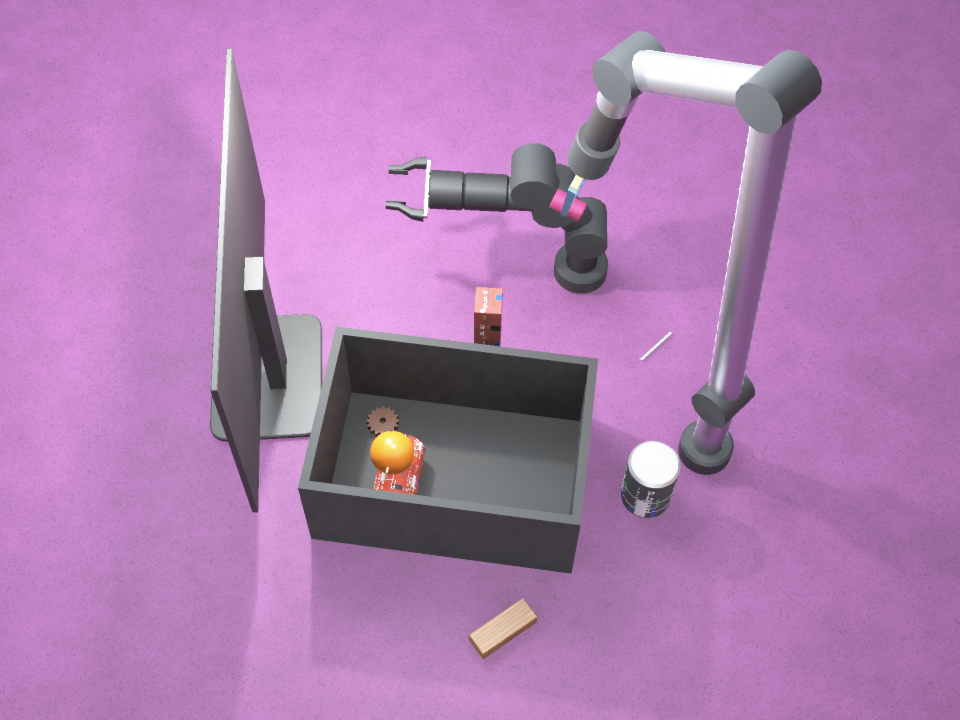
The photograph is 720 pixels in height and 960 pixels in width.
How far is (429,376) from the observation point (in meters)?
1.896

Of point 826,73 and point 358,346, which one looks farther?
point 826,73

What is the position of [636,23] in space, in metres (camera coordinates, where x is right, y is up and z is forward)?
(0.295, 0.633, 2.396)

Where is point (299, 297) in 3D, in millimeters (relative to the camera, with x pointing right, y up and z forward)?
(-293, 101, 2067)

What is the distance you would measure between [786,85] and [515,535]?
0.734m

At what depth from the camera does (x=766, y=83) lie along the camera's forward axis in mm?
1280

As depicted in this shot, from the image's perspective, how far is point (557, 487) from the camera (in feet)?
6.202

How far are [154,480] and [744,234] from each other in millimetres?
953

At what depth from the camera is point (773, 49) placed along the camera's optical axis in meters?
2.364

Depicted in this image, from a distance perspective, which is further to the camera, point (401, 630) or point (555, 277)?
point (555, 277)

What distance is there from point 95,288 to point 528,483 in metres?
0.781

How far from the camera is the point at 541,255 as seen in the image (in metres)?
2.115

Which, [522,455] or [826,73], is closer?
[522,455]

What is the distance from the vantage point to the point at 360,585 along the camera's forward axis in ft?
5.942

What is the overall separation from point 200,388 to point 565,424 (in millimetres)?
568

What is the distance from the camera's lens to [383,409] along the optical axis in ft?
6.382

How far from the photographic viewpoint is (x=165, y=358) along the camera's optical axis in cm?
200.4
